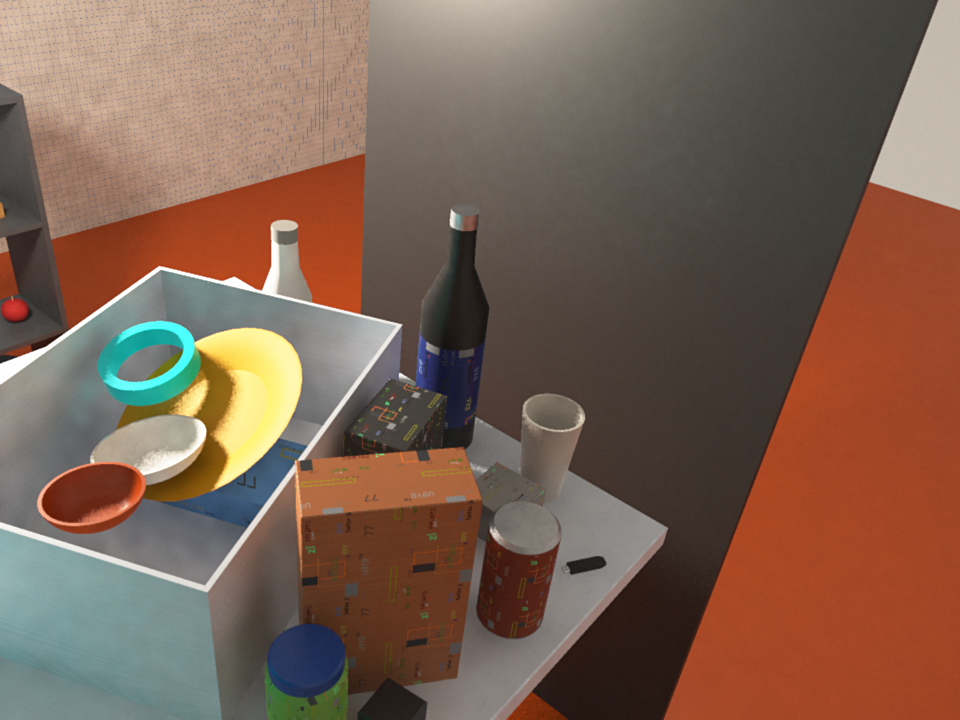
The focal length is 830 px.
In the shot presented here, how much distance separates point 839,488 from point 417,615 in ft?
6.685

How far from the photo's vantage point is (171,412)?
85.6 cm

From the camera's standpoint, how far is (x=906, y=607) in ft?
6.690

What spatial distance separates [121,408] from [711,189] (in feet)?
2.515

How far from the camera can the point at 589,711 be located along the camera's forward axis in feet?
5.361

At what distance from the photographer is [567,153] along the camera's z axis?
1.177 metres

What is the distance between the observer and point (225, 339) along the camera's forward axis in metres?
0.883

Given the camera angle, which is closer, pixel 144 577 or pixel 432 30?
pixel 144 577

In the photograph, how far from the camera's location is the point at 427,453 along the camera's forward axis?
2.175 ft

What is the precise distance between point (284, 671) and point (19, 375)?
39.7 centimetres

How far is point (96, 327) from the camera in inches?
34.29

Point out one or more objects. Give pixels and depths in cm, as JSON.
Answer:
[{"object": "jar", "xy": [307, 675], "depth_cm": 60.7}]

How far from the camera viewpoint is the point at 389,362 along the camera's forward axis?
900 mm

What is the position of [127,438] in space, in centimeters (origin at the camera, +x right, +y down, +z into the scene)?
(-34.7, 7.7, 81.6)

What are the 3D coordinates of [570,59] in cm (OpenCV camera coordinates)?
(12.2, -40.5, 111.8)

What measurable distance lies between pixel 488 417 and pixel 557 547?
76.0 centimetres

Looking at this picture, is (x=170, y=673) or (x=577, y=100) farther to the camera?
(x=577, y=100)

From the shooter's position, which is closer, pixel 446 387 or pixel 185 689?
pixel 185 689
